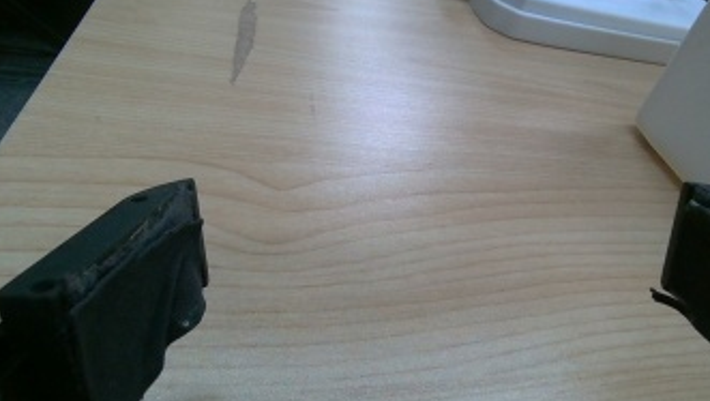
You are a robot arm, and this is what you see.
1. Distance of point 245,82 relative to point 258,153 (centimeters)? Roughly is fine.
5 cm
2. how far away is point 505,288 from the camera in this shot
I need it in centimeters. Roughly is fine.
15 cm
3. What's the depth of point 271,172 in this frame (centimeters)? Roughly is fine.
17 cm
